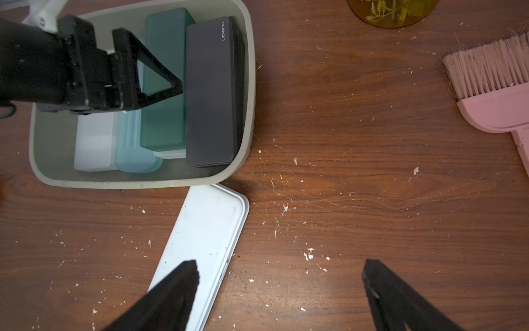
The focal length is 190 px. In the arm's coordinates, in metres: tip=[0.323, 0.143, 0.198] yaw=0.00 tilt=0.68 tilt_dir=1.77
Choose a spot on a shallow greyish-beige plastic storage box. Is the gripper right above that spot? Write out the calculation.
Shallow greyish-beige plastic storage box: pixel (54, 127)
Going straight down, the gripper lands at: (291, 229)
Error right in the image ≈ -0.395 m
Error up in the image ≈ 0.150 m
Image right, in the arm's axes = (cos(yaw), sin(yaw)) = (cos(0.00), sin(0.00)) = (1.000, 0.000)
Image up, in the arm's axes = (-sin(yaw), cos(yaw)) = (0.000, 1.000)
Move = error right × image right + error up × image up = -0.395 × (1.000, 0.000) + 0.150 × (0.000, 1.000) = (-0.395, 0.150) m
Target = tip + move = (0.323, 0.143) + (-0.395, 0.150) = (-0.072, 0.293) m
Distance to move = √((-0.395)² + 0.150²) = 0.423 m
Lined up (within 0.02 m)? 0.423 ≥ 0.02, so no
